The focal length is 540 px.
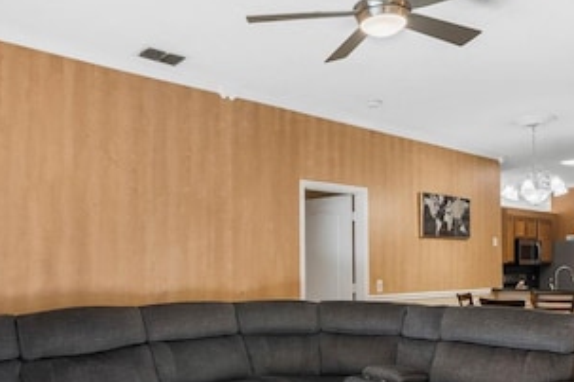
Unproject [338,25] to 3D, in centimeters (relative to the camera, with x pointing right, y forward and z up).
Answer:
(32, 363, 104)

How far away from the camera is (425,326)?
159 inches

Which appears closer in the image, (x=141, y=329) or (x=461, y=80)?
(x=141, y=329)

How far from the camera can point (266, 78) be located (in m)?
4.60

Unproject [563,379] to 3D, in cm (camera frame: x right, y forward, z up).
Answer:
(168, 322, -116)

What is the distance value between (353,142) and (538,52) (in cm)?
216

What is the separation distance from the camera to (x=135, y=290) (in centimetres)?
402

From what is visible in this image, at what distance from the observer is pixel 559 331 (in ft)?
11.0

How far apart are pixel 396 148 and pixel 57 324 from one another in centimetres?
423

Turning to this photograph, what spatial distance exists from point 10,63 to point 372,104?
3130mm

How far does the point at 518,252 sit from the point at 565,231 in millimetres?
1606

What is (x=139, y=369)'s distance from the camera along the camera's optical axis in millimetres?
3366

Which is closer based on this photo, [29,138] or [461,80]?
[29,138]

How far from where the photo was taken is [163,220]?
13.9 feet

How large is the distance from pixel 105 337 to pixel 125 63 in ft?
6.65

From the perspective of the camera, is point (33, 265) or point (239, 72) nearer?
point (33, 265)

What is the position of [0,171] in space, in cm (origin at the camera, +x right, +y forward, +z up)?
(-184, 349, 11)

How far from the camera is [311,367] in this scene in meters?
4.22

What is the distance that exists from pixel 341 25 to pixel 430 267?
12.3 feet

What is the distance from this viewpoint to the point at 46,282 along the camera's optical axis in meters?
3.58

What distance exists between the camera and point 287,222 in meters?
5.13
